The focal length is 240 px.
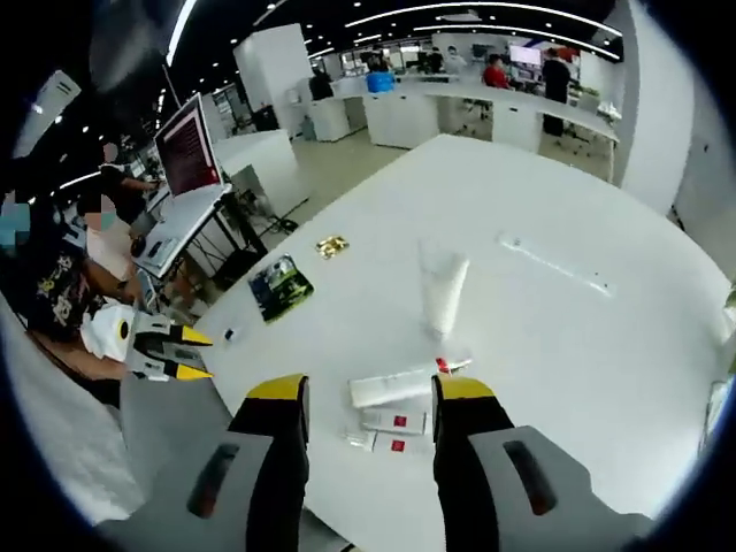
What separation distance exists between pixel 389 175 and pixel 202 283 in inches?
71.07

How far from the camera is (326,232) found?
579mm

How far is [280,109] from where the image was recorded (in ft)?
11.140

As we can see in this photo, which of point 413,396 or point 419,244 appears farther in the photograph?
point 419,244

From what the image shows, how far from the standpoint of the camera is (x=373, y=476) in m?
0.231

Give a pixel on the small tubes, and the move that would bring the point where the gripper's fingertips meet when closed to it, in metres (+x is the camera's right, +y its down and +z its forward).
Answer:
(397, 422), offset (0.022, 0.128, 0.127)

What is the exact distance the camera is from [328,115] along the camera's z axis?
3028mm

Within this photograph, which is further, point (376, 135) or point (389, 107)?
point (376, 135)

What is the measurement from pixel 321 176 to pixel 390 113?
111.9 cm

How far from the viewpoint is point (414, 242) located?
49.7cm

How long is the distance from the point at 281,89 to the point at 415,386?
184.90 inches

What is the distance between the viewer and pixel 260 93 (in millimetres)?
3193

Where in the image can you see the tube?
(443, 288)

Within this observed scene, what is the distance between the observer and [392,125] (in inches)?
100.26

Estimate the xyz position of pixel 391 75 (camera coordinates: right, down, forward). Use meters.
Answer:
(0.260, -2.389, 2.243)

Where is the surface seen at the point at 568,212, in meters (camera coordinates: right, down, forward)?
(0.519, -0.156, 0.466)

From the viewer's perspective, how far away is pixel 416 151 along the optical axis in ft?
2.682

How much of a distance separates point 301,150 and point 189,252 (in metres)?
2.690

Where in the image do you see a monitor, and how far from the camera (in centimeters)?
[190, 143], 39.7 centimeters

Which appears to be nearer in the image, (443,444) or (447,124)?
(443,444)
